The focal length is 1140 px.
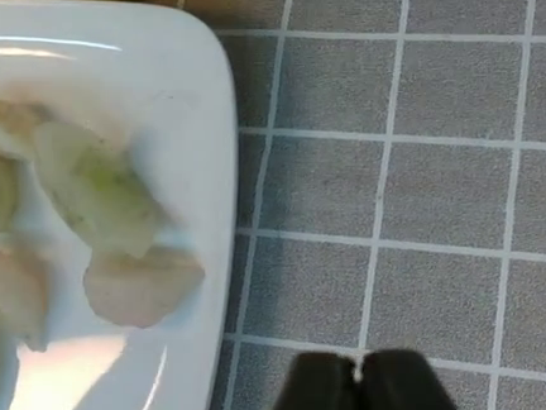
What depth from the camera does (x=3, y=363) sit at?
0.447m

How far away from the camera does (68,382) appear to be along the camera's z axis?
1.434ft

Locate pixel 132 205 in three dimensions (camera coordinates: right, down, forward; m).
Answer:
(-0.053, 0.000, 0.431)

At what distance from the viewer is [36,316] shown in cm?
44.1

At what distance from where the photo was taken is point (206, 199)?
1.397ft

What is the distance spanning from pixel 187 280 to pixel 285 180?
51 mm

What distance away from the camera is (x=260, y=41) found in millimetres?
443

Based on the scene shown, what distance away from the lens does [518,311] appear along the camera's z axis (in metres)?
0.386

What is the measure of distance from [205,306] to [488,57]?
0.136 meters

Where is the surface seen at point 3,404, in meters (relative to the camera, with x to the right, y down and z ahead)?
(-0.102, 0.075, 0.445)

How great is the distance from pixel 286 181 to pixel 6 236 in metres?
0.115

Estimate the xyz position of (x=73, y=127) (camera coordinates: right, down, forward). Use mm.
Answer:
(-76, -30, 439)

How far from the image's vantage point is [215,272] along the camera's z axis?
1.359ft

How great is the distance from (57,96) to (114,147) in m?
0.039

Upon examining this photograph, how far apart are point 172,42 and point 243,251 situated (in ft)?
0.274

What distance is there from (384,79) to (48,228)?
0.144m

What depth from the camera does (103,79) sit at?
456 mm

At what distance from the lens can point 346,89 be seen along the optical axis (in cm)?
42.6
